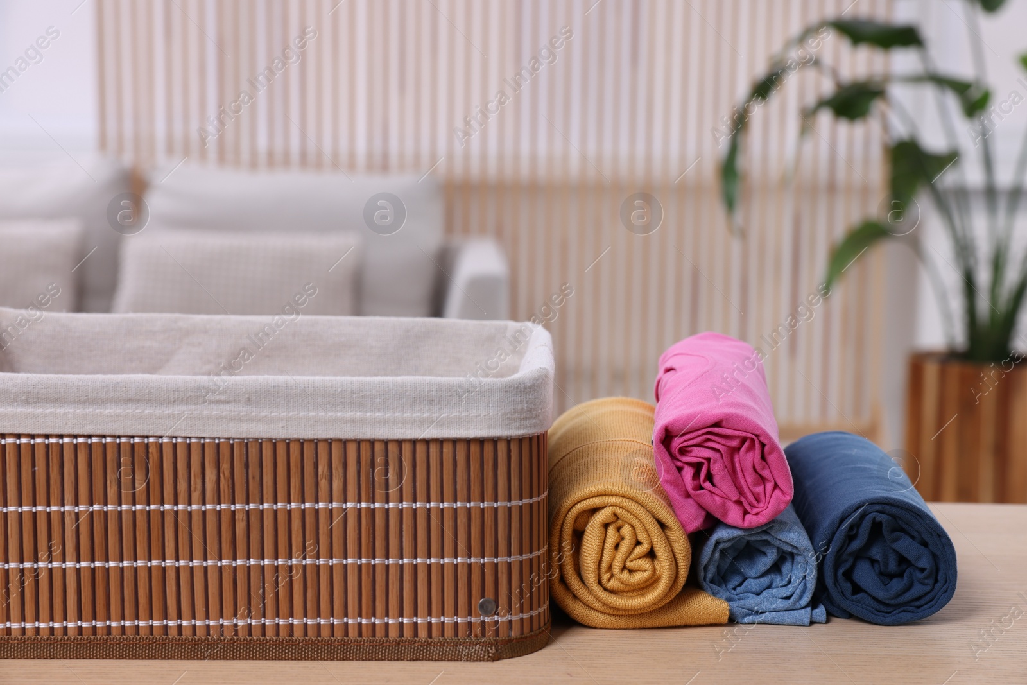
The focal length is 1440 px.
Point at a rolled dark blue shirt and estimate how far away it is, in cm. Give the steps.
Position in the image: (869, 532)
Edge pixels: (811, 436), (922, 616)
Span in the image = √((922 - 811)² + (616 - 436)²) = 211 px
Real span ≈ 15.7 cm
Distance from the camera = focal length · real span / span in the image = 1440 · 15.7 / 211 = 107.1 cm
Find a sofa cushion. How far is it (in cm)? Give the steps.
Position in the image: (321, 212)
Edge pixels: (152, 176), (438, 248)
Span in the image = √((438 - 152)² + (248 - 176)²) = 295 px
Real span ≈ 53.8 cm
Distance from the camera = focal length · real span / span in the image = 1440 · 53.8 / 295 = 262.6 cm
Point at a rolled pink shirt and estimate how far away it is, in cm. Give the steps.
Position in the image: (718, 436)
Edge pixels: (698, 335), (737, 526)
Span in the image = √((737 - 698)² + (526 - 335)²) = 195 px
Real span ≈ 14.1 cm
Distance from the camera = focal length · real span / span in the image = 1440 · 14.1 / 195 = 104.1 cm
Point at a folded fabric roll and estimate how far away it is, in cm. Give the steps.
Position in the image: (616, 525)
Edge pixels: (583, 404), (647, 626)
Span in the image = √((647 - 583)² + (626 - 404)²) = 231 px
Real span ≈ 17.1 cm
Distance from the camera = focal length · real span / span in the image = 1440 · 17.1 / 231 = 106.6 cm
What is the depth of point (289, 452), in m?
0.996
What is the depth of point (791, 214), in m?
3.163
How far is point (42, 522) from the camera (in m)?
1.001
